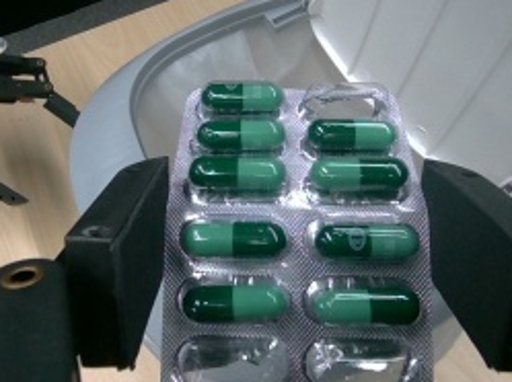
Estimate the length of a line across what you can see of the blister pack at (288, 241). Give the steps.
Actual span ≈ 4.9 cm
Edge pixels: (167, 241), (426, 241)
Span in pixels = 426 - 167 = 259 px
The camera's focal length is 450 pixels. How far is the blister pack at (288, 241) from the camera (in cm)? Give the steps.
Depth = focal length × actual span / span in pixels = 450 × 4.9 / 259 = 8.5 cm
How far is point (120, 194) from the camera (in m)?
0.08
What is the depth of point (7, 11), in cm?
132.0
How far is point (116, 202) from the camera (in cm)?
7.5
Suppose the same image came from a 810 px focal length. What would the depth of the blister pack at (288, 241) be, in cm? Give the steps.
Depth = focal length × actual span / span in pixels = 810 × 4.9 / 259 = 15.3 cm
